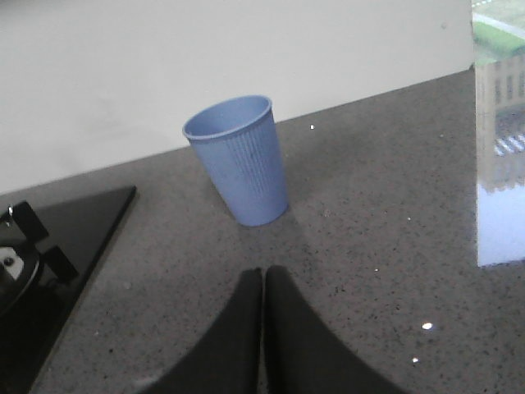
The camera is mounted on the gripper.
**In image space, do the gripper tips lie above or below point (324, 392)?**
above

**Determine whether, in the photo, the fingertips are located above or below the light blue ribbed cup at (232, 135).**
below

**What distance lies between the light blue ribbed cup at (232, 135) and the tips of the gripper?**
around 0.210 meters

